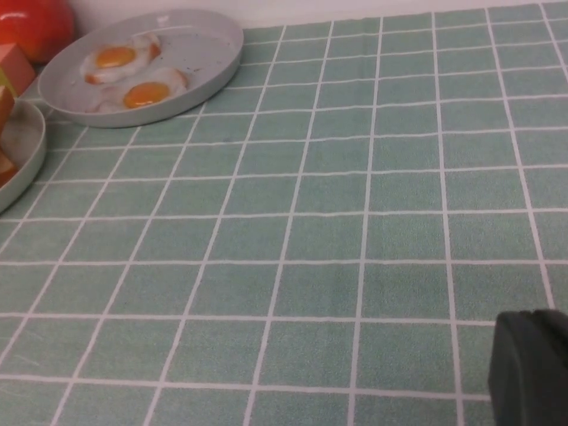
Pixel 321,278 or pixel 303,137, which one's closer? Pixel 321,278.
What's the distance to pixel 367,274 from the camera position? Roughly 11.7 inches.
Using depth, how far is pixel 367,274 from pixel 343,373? Roughly 2.4 inches.
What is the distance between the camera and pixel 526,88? Roughly 15.7 inches.
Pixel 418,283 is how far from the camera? Roughly 11.3 inches.
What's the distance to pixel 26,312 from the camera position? Roughly 12.8 inches.
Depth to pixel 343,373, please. Roughly 10.1 inches.
